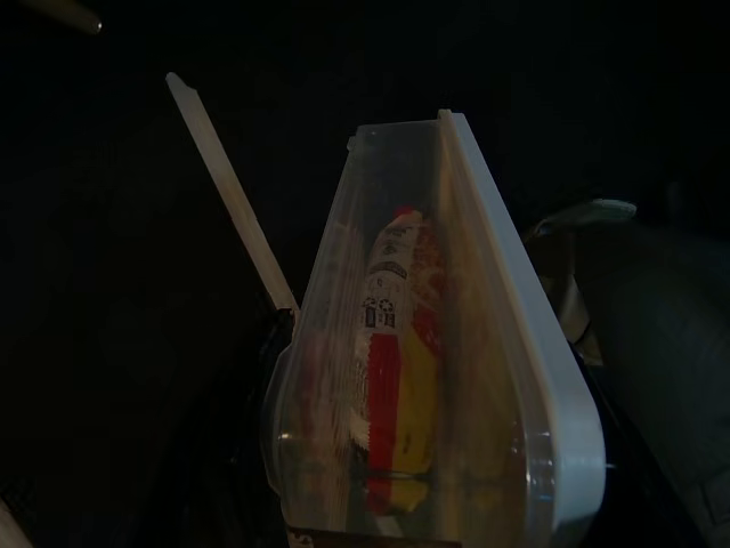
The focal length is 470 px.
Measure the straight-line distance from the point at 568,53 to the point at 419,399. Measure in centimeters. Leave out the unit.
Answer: 61.2
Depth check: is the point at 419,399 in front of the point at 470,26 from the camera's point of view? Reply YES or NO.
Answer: YES
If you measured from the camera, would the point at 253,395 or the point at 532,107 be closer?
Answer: point at 253,395
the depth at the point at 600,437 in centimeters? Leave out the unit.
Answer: 6.7
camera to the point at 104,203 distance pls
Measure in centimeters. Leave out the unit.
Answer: 60.4
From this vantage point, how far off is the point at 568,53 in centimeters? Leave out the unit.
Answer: 57.9
